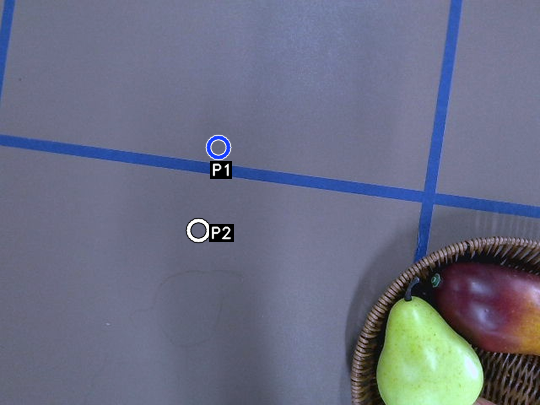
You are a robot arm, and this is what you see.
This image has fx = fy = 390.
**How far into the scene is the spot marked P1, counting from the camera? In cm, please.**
About 35.1 cm.

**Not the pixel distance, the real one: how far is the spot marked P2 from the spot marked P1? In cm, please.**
About 7.7 cm.

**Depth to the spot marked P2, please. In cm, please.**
About 35.2 cm.

